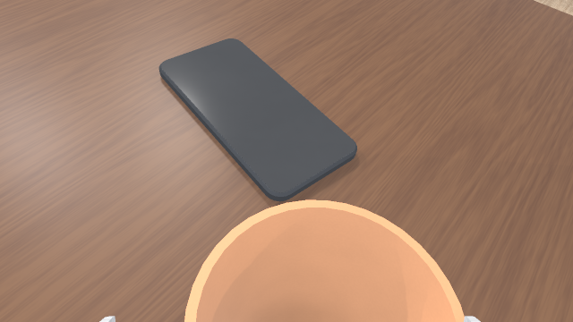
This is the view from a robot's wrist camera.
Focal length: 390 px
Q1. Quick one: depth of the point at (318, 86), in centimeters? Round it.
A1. 31 cm from the camera.

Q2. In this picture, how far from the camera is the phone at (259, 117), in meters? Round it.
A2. Maybe 0.27 m.

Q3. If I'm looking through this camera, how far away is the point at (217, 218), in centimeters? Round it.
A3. Looks like 23 cm.

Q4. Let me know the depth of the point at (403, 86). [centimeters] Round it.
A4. Depth: 32 cm.

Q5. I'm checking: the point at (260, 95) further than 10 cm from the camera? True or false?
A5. true

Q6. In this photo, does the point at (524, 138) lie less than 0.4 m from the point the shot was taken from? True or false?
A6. true

